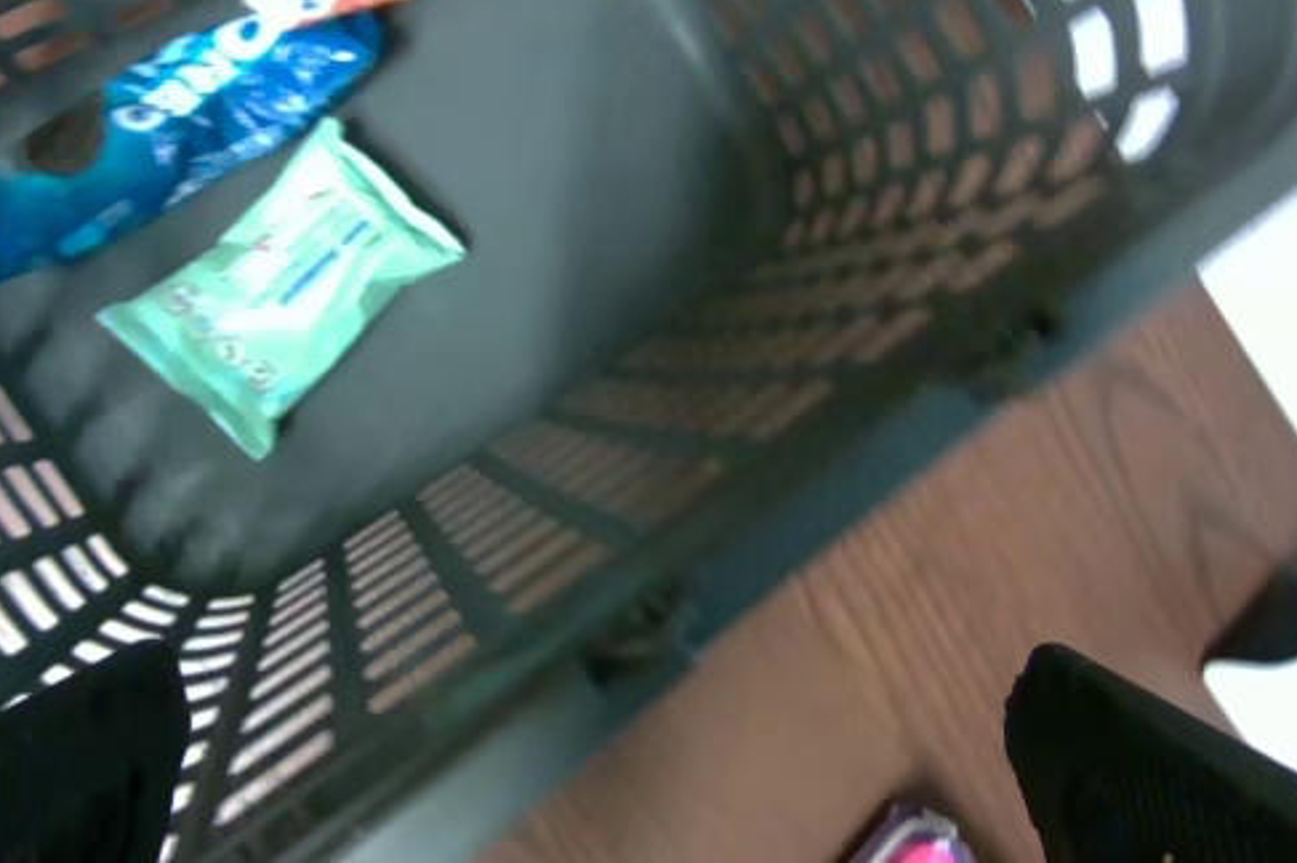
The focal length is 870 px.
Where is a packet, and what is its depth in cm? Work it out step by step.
Location: (246, 326)
Endpoints: (177, 391), (388, 180)
Apparent size = sqrt((388 - 177)^2 + (391 - 180)^2) = 298 px
Real size ≈ 12.4 cm
Distance = focal length * real size / apparent size = 870 * 12.4 / 298 = 36.2 cm
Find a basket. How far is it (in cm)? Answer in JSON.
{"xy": [832, 145], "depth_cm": 40.7}
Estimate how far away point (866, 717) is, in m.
0.478
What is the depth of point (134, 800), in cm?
8.6
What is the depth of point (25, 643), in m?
0.250
